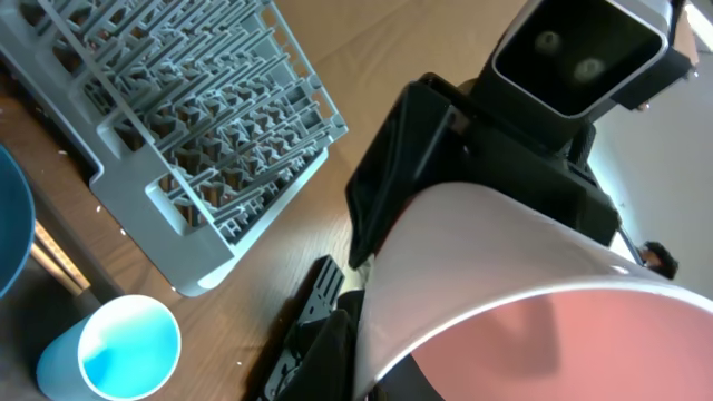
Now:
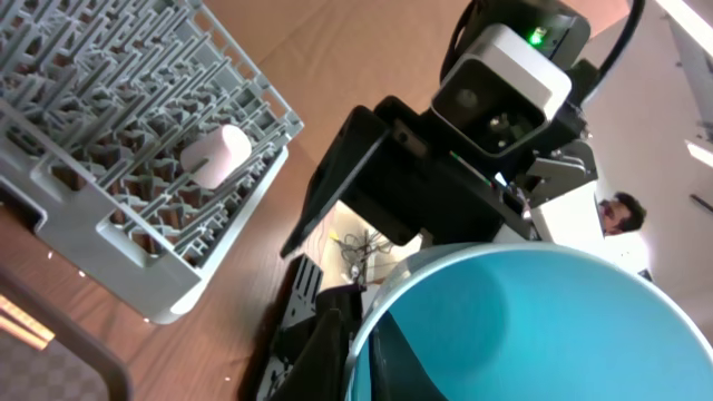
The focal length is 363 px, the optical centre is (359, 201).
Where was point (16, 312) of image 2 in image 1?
[60, 255]
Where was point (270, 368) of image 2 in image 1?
[281, 360]
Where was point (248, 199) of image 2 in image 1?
[285, 192]
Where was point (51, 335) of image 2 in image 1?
[87, 284]
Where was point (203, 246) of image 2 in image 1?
[236, 228]
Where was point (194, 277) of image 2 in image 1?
[227, 253]
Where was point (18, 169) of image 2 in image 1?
[87, 122]
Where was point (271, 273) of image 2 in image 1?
[294, 268]
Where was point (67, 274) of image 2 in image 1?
[110, 230]
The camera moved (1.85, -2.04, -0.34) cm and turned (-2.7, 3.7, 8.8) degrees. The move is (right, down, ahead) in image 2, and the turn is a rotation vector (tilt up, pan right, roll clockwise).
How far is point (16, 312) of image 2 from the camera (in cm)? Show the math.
Match in image 1: (60, 255)
Lens distortion: small
Corrected for the turn = (60, 255) rotated by (2.7, -3.7, -8.8) degrees = (33, 289)
Disparity in y = 289 - 312 = -23 px
Pixels from centre = 289 - 201 = 88 px
Depth = (focal length · move down - pixels from centre · move ahead) / disparity = (363 · (-2.04) - 88 · (-0.34)) / (-23) = (-740.52 - (-29.92)) / (-23) = -710.6 / (-23) = 30.9 cm
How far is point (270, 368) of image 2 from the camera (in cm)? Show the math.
Match in image 1: (281, 360)
Lens distortion: small
Corrected for the turn = (281, 360) rotated by (2.7, -3.7, -8.8) degrees = (282, 354)
Disparity in y = 354 - 368 = -14 px
Pixels from centre = 354 - 201 = 153 px
Depth = (focal length · move down - pixels from centre · move ahead) / disparity = (363 · (-2.04) - 153 · (-0.34)) / (-14) = (-740.52 - (-52.02)) / (-14) = -688.5 / (-14) = 49.2 cm
